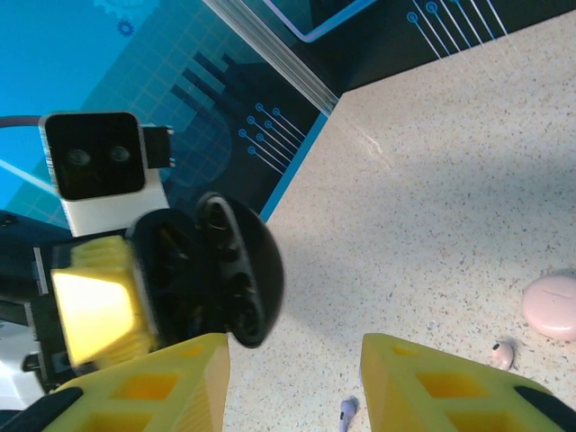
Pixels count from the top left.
distance from camera to the pink case at x=551, y=306 (cm)? Tell me briefly.
Answer: The camera is 25.7 cm from the pink case at x=551, y=306.
How big is the depth gap between the surface at x=292, y=54 and the surface at x=62, y=214 (cm)? Tell me briefly.
Answer: That's about 15.3 cm.
Which is nearest the camera out of the surface at x=518, y=94 and the open case at x=217, y=271? Tell me briefly.
Answer: The open case at x=217, y=271 is in front.
